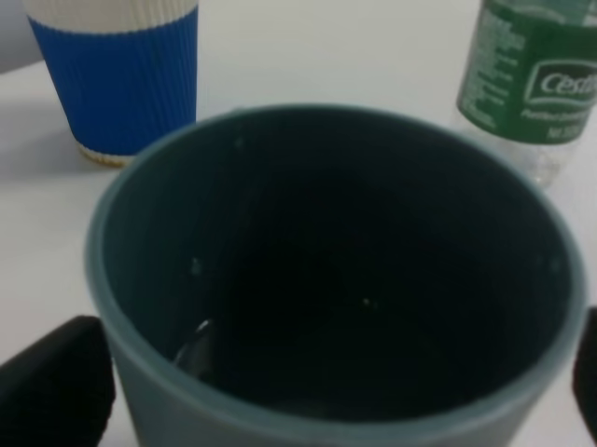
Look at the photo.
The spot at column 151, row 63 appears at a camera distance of 26 cm.
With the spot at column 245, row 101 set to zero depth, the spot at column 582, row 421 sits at -16 cm.
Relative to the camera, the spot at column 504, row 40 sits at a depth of 28 cm.
